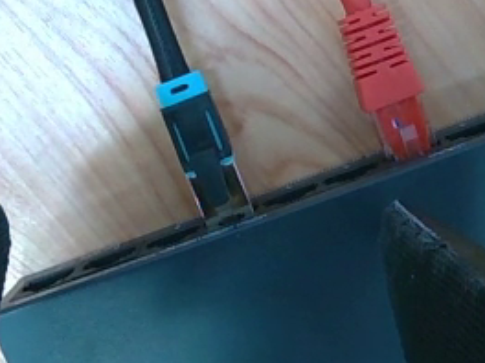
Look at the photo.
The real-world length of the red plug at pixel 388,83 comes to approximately 0.03 m.
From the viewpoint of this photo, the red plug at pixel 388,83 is 0.15 m away.
